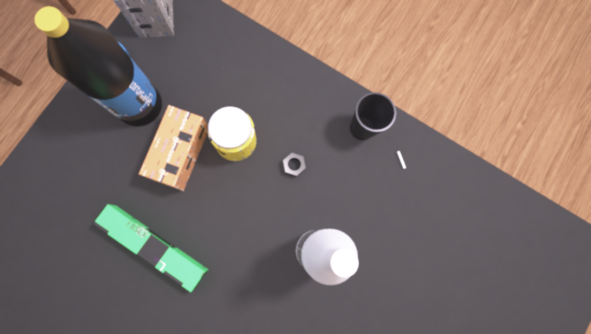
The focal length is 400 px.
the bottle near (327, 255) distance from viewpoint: 0.483 m
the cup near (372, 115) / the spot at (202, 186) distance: 0.345 m
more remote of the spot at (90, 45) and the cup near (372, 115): the cup near (372, 115)
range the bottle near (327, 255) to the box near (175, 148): 0.344 m
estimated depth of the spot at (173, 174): 0.677 m
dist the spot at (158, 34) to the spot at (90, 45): 0.292 m
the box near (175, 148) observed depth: 0.684 m
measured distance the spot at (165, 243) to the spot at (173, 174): 0.124 m
